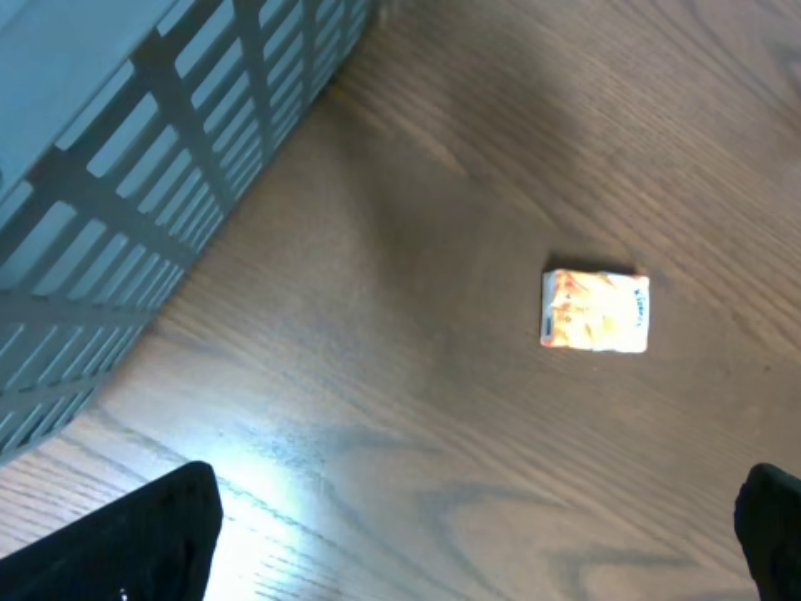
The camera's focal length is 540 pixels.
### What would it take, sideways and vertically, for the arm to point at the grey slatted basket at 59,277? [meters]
left: 0.13 m and up: 0.00 m

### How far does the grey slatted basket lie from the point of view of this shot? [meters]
around 0.17 m

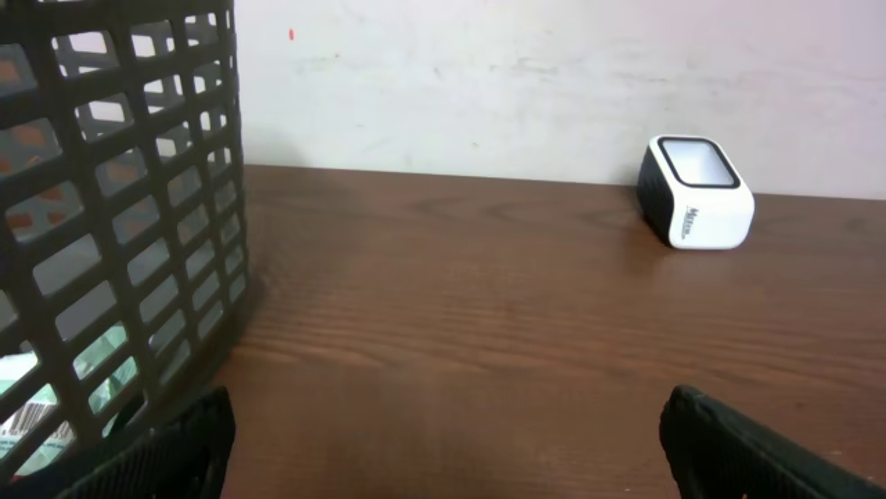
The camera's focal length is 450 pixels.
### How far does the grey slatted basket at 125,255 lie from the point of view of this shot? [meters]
around 0.19 m

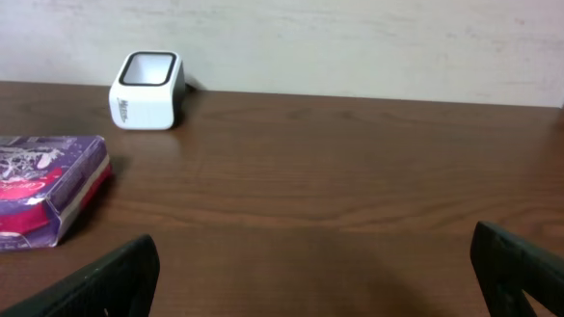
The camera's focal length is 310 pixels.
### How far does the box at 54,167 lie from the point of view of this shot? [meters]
around 0.29 m

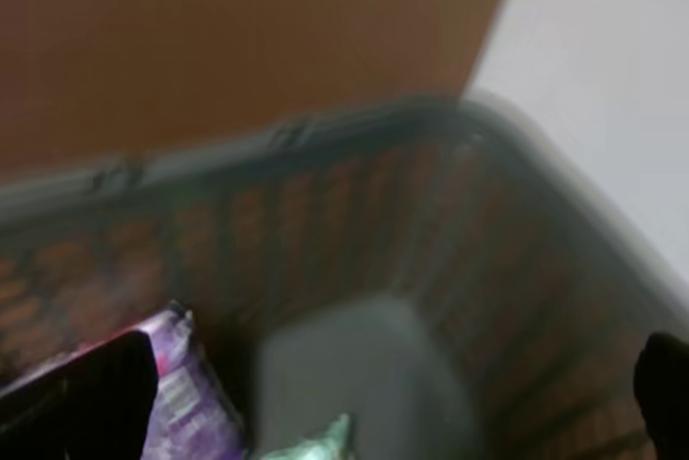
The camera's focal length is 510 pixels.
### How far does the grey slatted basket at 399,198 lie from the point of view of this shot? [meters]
around 0.44 m

